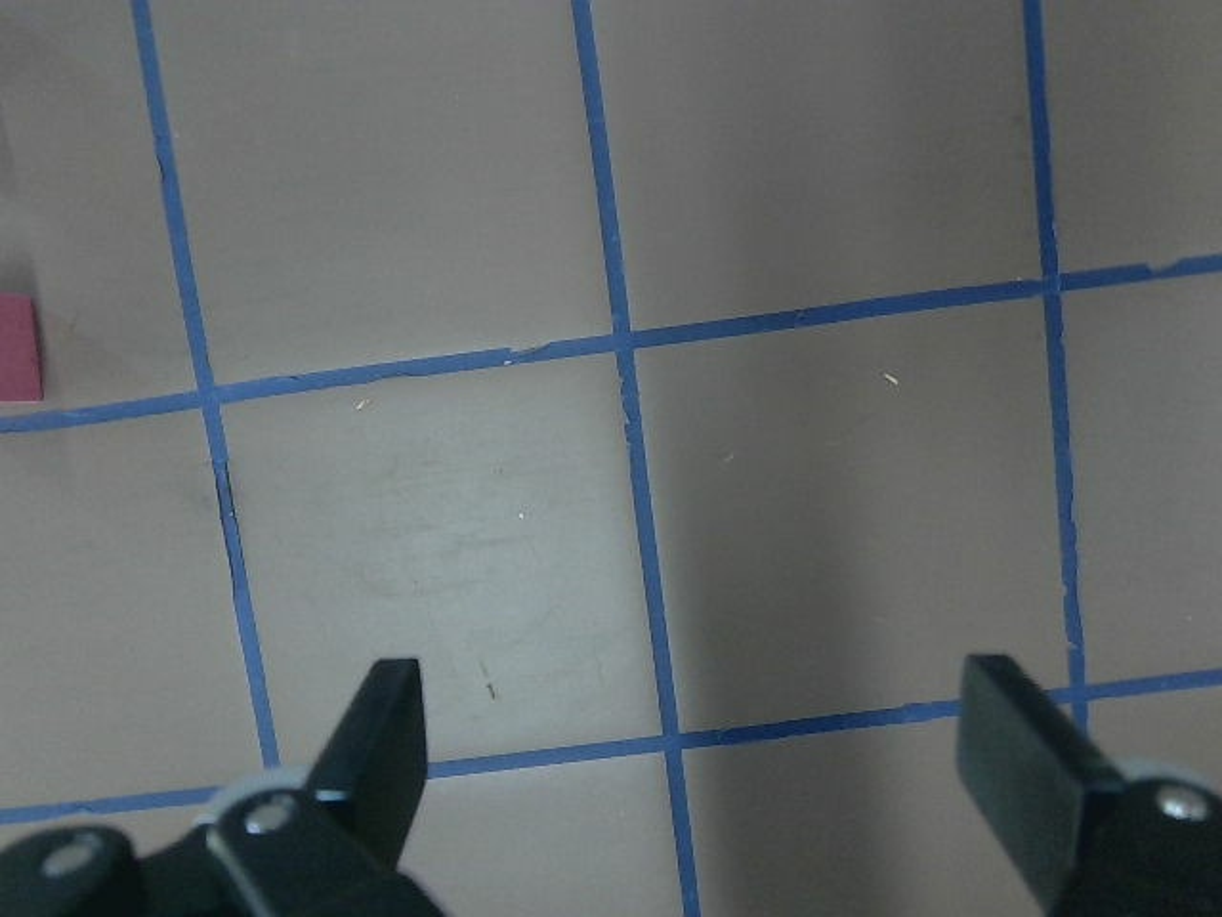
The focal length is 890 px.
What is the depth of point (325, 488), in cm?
51.3
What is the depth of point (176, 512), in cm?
51.6
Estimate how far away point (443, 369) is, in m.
0.503
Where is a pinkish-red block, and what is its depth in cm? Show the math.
Pixel: (20, 333)
Edges: (21, 297), (21, 402)
Apparent size = 402 − 297 = 105 px
Physical size ≈ 5.9 cm
Depth = focal length × physical size ÷ apparent size = 890 × 5.9 ÷ 105 = 50.0 cm
